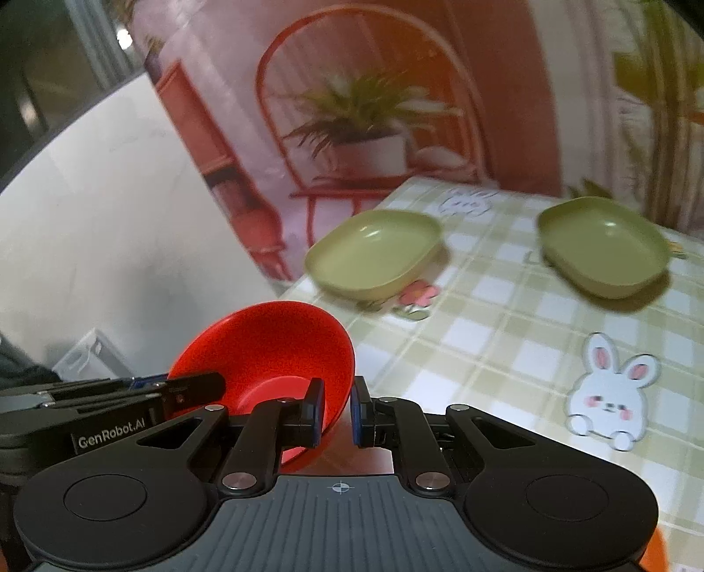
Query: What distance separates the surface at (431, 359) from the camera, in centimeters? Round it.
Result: around 27 cm
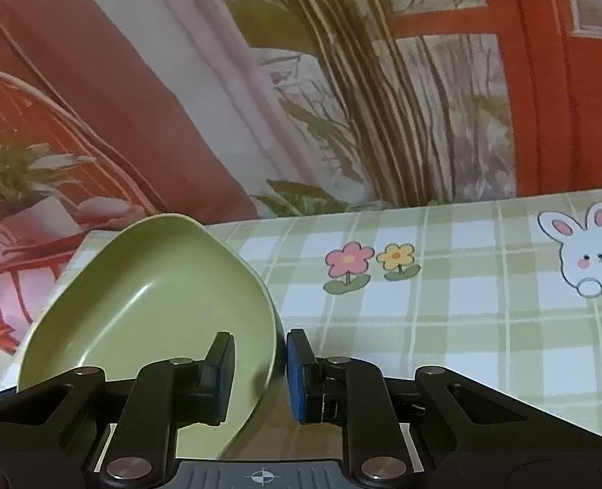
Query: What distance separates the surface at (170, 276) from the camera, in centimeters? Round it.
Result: around 21 cm
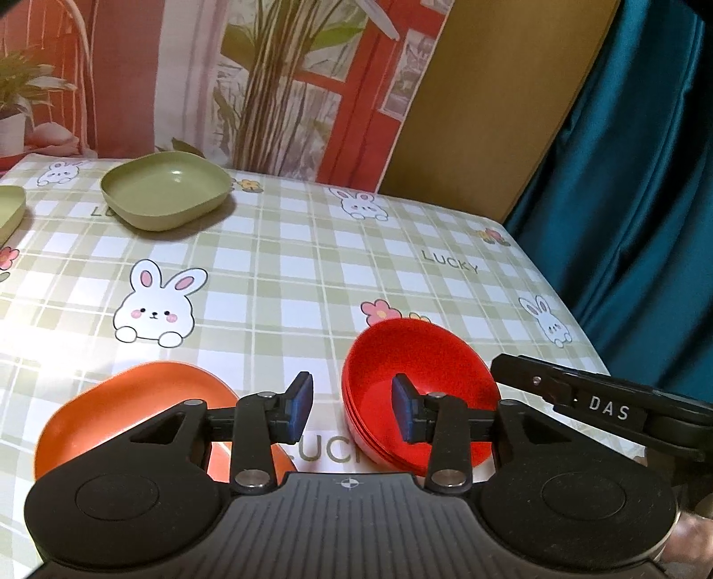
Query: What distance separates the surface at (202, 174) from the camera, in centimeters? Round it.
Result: around 38 cm
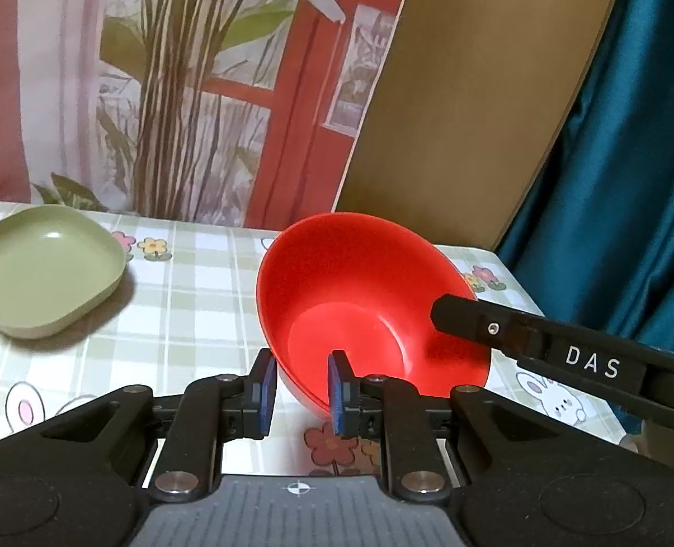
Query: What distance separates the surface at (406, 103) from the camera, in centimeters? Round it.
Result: around 50 cm
